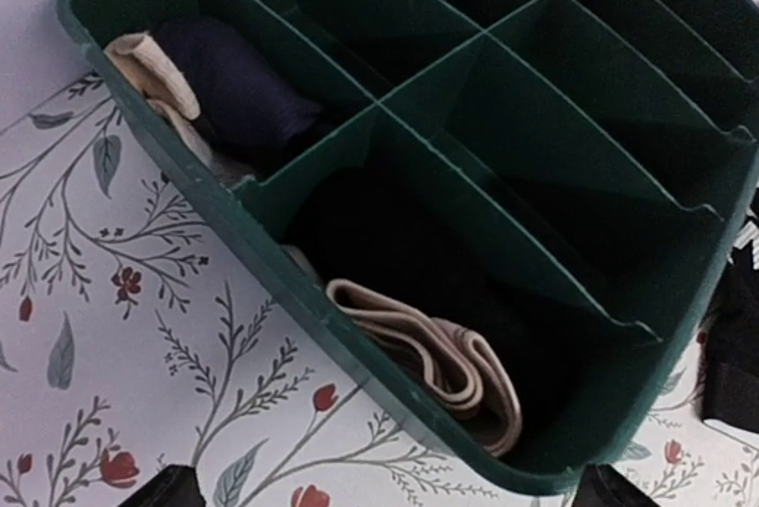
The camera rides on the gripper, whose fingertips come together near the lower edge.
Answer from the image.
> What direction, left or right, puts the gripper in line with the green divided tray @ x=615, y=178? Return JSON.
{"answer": "right"}
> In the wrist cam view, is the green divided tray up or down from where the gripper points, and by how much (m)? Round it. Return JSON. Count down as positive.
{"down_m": -0.03}
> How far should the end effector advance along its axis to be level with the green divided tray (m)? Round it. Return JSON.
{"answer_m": 0.11}
